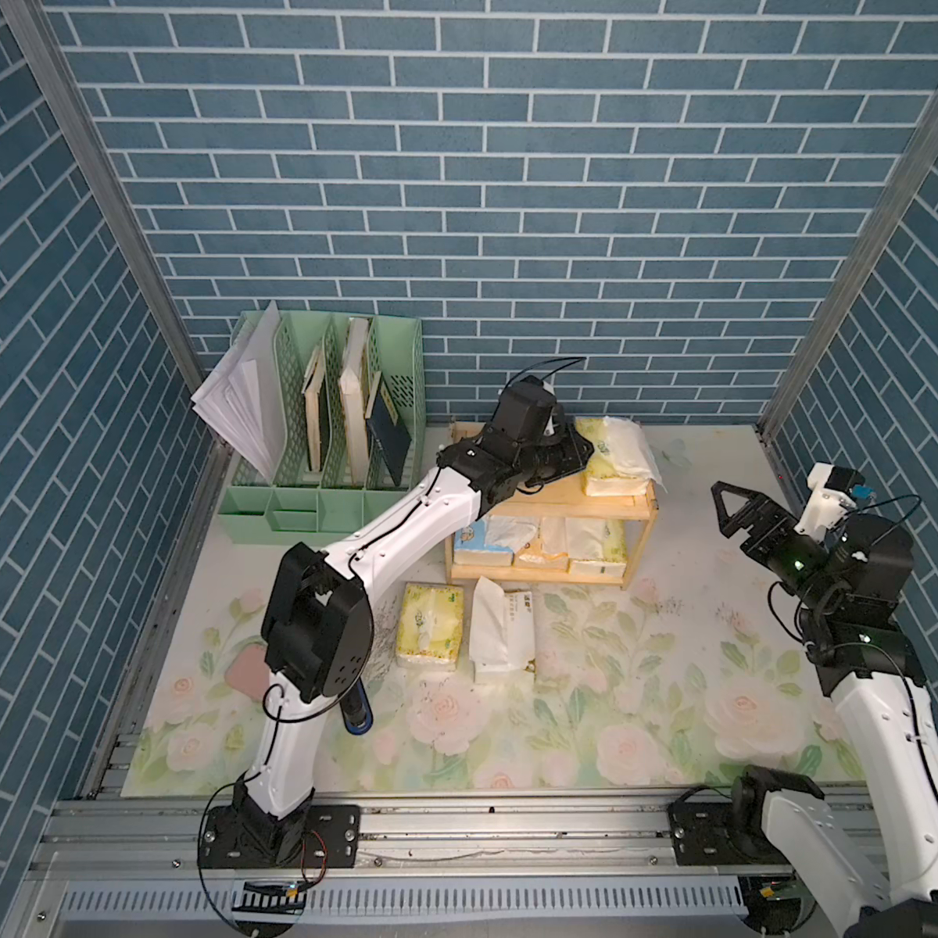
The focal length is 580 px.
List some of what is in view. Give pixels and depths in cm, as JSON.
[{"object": "orange beige tissue pack", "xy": [534, 553], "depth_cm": 96.0}, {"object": "white paper stack", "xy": [243, 406], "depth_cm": 92.9}, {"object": "thin beige book", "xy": [314, 381], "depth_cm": 101.3}, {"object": "dark blue book", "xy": [386, 424], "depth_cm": 110.7}]
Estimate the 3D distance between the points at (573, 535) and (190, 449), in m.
0.775
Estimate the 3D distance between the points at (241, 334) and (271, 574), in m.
0.429
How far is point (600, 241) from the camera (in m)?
0.954
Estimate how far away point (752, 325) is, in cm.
108.1
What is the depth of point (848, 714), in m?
0.524
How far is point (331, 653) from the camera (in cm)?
51.1
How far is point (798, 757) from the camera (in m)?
0.825
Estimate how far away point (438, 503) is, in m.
0.601
